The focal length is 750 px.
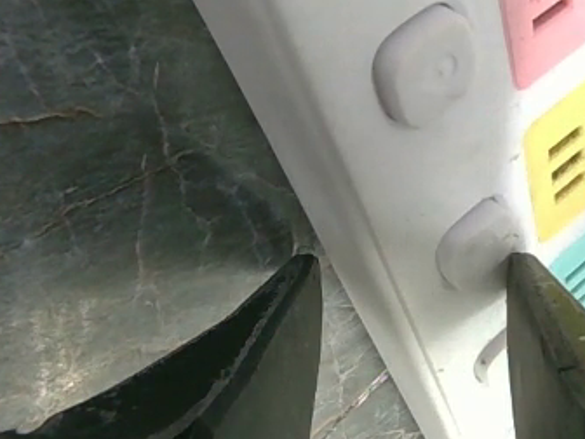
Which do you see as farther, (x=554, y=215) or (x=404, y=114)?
(x=554, y=215)

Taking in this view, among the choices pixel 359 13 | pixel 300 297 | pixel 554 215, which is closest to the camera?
pixel 359 13

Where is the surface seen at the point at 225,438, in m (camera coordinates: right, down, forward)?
(-0.006, 0.021, 0.074)

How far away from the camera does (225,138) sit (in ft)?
0.423

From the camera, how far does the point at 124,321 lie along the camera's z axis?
0.460 ft

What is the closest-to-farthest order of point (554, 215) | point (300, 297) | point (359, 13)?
point (359, 13)
point (300, 297)
point (554, 215)

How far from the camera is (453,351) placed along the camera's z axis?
14.9 cm

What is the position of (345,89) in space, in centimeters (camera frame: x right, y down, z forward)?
(0.7, -1.7, 9.9)

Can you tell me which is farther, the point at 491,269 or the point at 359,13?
the point at 491,269

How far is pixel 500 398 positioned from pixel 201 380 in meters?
0.103

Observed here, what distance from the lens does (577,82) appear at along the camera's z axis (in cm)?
12.4

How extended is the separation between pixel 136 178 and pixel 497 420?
10.5 cm

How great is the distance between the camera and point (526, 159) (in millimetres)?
128

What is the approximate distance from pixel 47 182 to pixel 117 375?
0.148ft

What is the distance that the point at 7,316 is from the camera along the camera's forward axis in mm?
127

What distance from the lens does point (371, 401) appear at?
20.2 cm

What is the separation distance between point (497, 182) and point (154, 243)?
0.060 meters

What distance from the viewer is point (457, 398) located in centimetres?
16.0

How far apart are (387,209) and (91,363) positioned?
0.061 meters

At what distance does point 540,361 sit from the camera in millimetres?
97

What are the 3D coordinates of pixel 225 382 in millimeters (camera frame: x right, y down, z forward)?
(-7, 18, 88)
